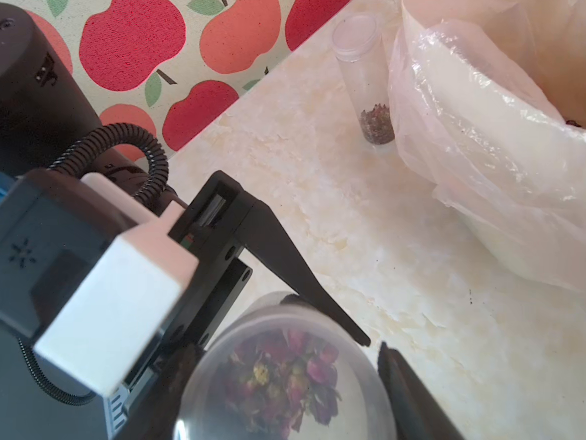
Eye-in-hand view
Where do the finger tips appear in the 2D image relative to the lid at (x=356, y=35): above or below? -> below
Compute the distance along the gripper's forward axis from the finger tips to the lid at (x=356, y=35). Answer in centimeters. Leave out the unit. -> 33.5
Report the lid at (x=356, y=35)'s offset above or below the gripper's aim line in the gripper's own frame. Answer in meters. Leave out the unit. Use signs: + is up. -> 0.056
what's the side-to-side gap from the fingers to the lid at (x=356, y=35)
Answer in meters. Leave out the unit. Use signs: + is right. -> 0.077
